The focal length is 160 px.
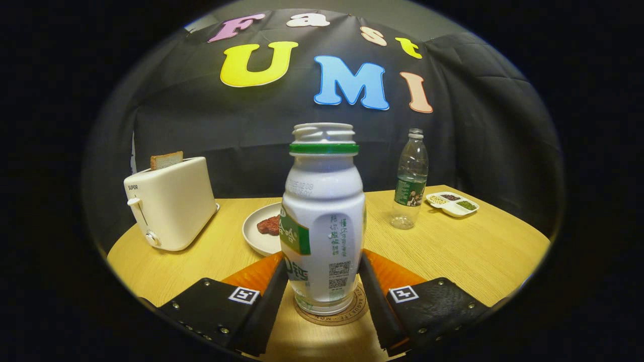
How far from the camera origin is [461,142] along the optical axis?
28.57 inches

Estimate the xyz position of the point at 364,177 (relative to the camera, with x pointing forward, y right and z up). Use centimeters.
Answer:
(64.7, 14.9, 4.8)

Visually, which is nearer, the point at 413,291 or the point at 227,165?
the point at 413,291

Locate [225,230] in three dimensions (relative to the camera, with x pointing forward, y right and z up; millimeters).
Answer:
(277, -206, -98)

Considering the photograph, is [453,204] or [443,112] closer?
[453,204]

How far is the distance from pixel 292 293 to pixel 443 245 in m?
0.26

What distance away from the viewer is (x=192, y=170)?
0.23 m

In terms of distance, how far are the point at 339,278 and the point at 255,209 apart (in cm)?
34.3

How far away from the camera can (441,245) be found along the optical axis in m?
0.23

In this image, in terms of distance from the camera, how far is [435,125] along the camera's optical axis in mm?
706

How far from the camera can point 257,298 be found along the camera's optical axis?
60 millimetres

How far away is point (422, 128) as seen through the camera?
0.68m

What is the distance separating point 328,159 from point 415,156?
237 millimetres

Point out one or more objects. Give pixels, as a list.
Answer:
- coaster (347, 317)

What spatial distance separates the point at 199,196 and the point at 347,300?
324 millimetres

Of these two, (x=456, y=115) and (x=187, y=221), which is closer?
(x=187, y=221)

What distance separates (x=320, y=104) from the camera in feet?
1.69

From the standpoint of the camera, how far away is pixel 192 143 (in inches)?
15.91
